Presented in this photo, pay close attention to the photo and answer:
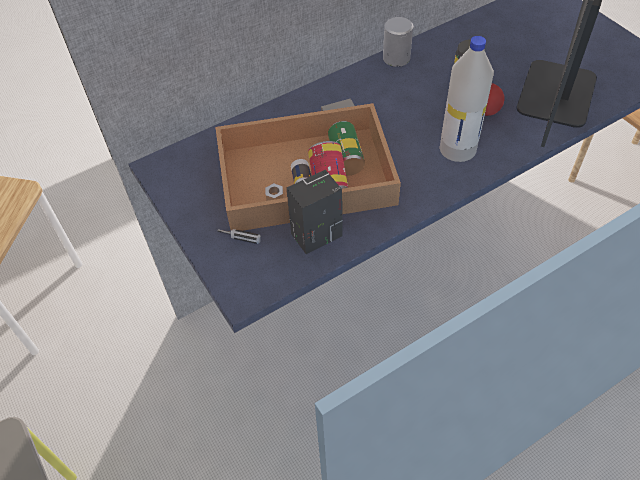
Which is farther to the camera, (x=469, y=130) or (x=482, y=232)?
(x=482, y=232)

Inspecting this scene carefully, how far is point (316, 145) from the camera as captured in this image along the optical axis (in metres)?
1.466

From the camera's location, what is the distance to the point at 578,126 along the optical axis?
1.640m

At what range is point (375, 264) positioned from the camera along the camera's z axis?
2.565m

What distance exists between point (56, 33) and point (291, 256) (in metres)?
2.677

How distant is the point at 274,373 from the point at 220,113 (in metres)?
0.931

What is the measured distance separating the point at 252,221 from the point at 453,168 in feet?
1.610

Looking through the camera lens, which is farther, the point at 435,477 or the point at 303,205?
the point at 435,477

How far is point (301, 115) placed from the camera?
1.593 m

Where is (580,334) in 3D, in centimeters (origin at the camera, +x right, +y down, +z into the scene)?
(55.5, 20.1, 143.1)

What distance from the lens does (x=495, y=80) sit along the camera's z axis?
1758mm

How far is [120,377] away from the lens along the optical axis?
2.317 metres

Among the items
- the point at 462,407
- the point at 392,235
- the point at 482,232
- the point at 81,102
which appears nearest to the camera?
the point at 462,407

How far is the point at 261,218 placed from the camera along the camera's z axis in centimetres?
146.6

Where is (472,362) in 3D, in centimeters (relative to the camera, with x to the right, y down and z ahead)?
(25.5, 20.5, 112.4)

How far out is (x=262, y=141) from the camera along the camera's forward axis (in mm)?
1629

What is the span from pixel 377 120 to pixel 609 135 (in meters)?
1.775
